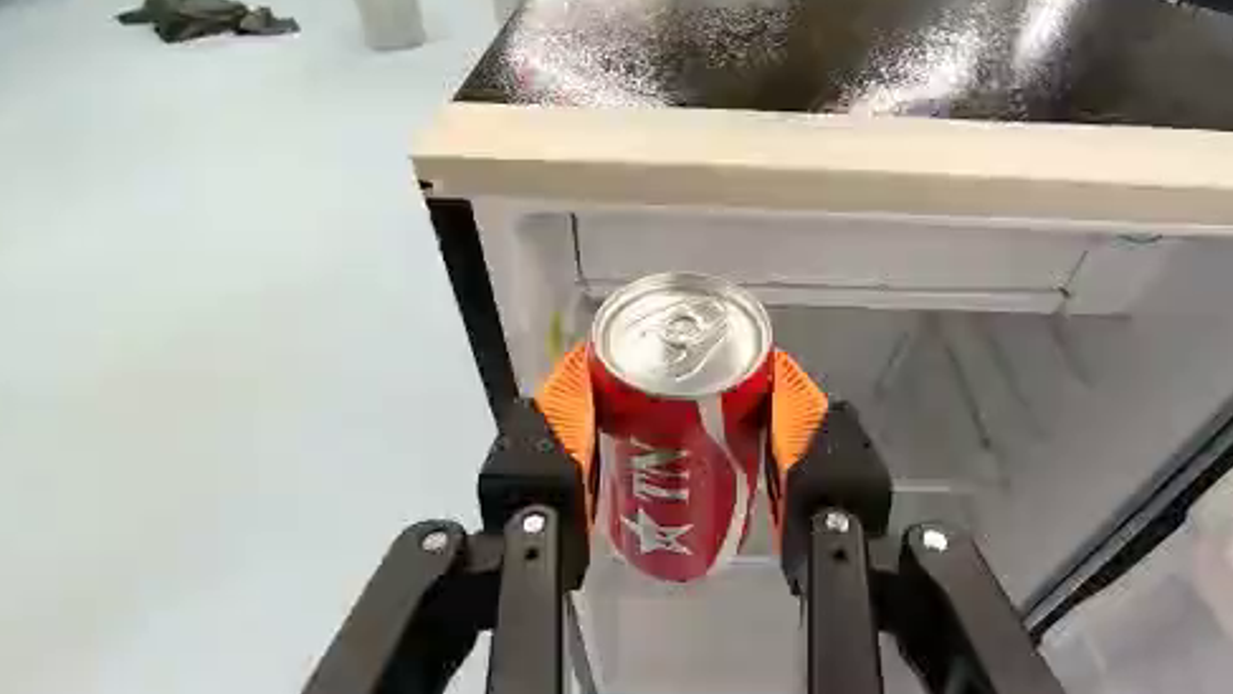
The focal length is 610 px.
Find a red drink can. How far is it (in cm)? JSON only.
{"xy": [679, 338], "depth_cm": 19.5}
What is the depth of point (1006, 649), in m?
0.101
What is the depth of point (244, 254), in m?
1.404
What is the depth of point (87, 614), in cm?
81.8
